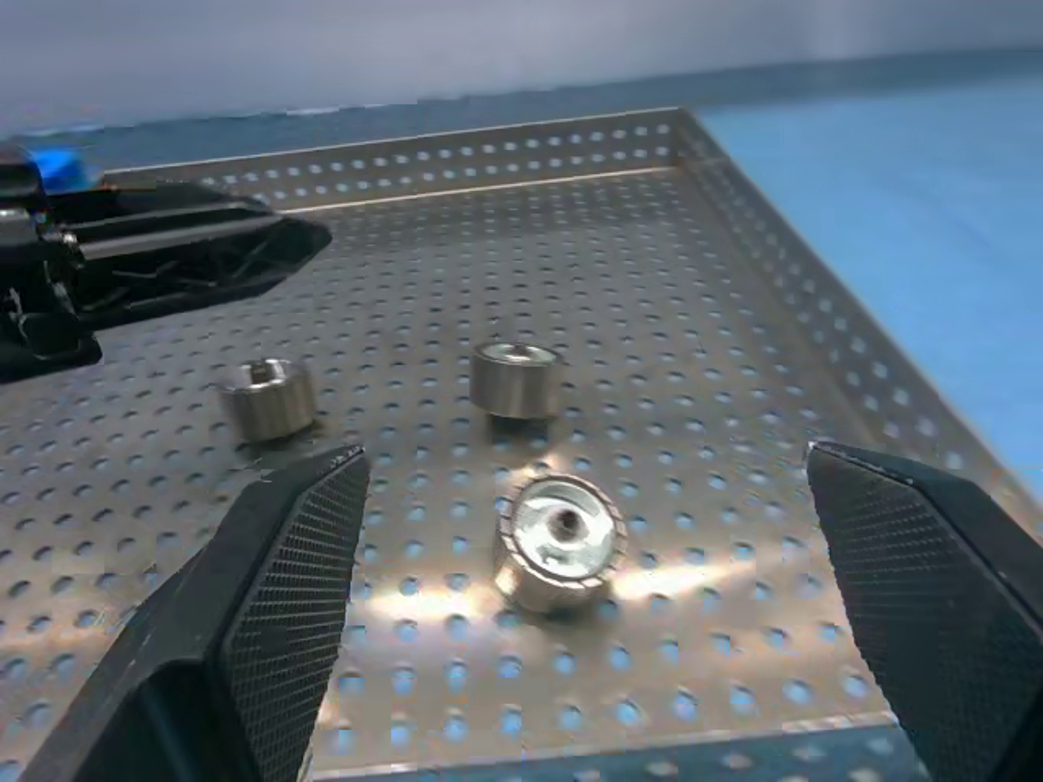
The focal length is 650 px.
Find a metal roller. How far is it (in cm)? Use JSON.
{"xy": [515, 375], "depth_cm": 23.8}
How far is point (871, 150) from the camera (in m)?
0.442
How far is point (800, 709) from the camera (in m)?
0.166
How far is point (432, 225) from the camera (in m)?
0.408
